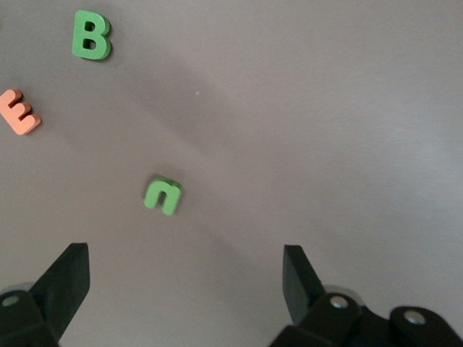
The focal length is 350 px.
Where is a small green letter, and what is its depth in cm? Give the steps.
Position in the image: (91, 25)
Edges: (91, 12), (91, 59)
Size in the image = 59 - 12 = 47 px
Physical size ~ 3.1 cm
Distance from the camera = focal length * physical size / size in the image = 350 * 3.1 / 47 = 23.1 cm
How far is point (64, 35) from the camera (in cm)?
24.9
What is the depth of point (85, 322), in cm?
30.4
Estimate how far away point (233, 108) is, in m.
0.245
